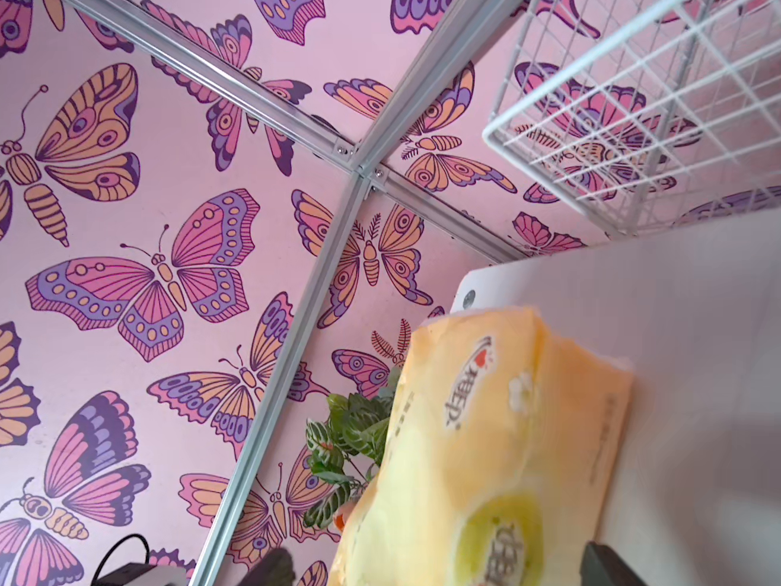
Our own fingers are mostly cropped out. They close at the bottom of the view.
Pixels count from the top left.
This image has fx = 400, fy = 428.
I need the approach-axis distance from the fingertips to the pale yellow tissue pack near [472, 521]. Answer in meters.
Approx. 0.009 meters.

